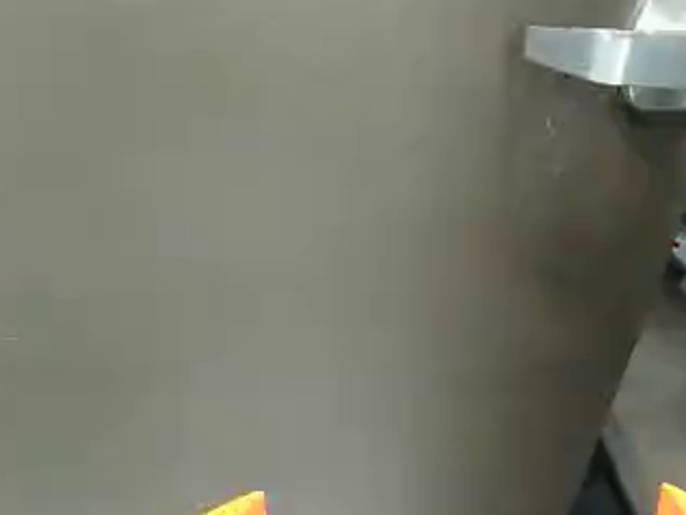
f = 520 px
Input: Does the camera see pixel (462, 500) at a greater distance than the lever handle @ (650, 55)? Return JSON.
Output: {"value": true}
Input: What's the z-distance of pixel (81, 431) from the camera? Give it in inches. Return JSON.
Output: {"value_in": 12.9}
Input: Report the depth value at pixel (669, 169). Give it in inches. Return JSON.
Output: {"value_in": 15.1}
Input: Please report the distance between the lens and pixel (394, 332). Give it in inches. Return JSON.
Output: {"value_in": 14.4}
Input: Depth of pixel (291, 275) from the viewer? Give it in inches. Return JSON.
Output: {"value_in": 12.8}
